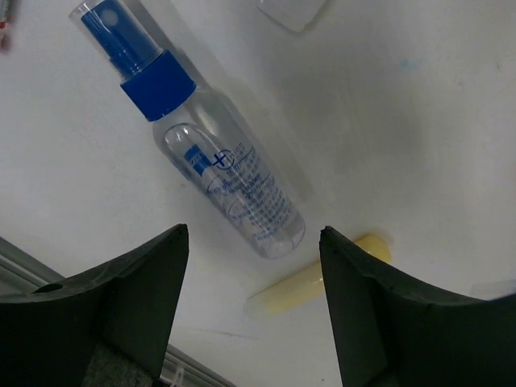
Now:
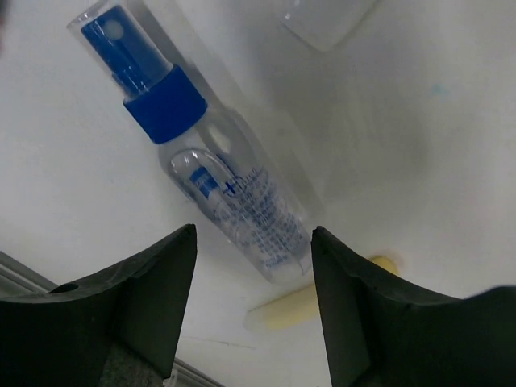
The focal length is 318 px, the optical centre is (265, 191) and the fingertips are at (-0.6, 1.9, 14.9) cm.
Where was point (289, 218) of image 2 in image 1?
[276, 192]
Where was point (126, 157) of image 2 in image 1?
[124, 142]
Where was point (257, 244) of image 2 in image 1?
[248, 216]
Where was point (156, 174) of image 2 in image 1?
[153, 159]
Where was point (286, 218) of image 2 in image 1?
[274, 192]
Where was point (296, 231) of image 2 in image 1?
[284, 205]
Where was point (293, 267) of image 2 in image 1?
[284, 242]
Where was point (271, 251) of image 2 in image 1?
[261, 223]
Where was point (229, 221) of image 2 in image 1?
[220, 194]
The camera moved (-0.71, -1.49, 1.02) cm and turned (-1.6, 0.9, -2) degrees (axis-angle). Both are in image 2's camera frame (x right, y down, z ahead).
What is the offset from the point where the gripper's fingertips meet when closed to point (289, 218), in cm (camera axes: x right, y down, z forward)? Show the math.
Same point in image 1: (276, 192)
Lens distortion: small
Corrected for the turn = (276, 192) rotated by (1.6, -0.9, 2) degrees = (271, 183)
Shift in y = 183 - 218 = -35 px
Pixels from centre = 183 - 191 = -8 px
Depth = (focal length * move down - pixels from centre * move ahead) / shift = (318 * (-1.49) - (-8) * 1.02) / (-35) = (-473.82 - (-8.16)) / (-35) = -465.66 / (-35) = 13.3 cm
Right of the camera = (x - centre x) * depth / focal length = (289 - 265) * 13.3 / 318 = 1.0 cm
Down from the camera = (y - centre y) * depth / focal length = (218 - 191) * 13.3 / 318 = 1.1 cm
From the fingertips = (right, down, depth) - fingertips = (1.0, 1.1, 13.3) - (-0.6, 1.9, 14.9) = (1.6, -0.8, -1.6) cm
Would closing now pinch that exact spot? maybe
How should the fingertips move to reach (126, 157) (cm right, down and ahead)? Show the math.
Same point in image 1: (124, 142)
Lens distortion: small
Corrected for the turn = (124, 142) rotated by (1.6, -0.9, 2) degrees = (119, 127)
Shift in y = 127 - 157 = -30 px
Pixels from centre = 127 - 191 = -64 px
Depth = (focal length * move down - pixels from centre * move ahead) / shift = (318 * (-1.49) - (-64) * 1.02) / (-30) = (-473.82 - (-65.28)) / (-30) = -408.54 / (-30) = 13.6 cm
Right of the camera = (x - centre x) * depth / focal length = (126 - 265) * 13.6 / 318 = -5.9 cm
Down from the camera = (y - centre y) * depth / focal length = (157 - 191) * 13.6 / 318 = -1.5 cm
From the fingertips = (right, down, depth) - fingertips = (-5.9, -1.5, 13.6) - (-0.6, 1.9, 14.9) = (-5.3, -3.4, -1.3) cm
Would closing now pinch that exact spot? no
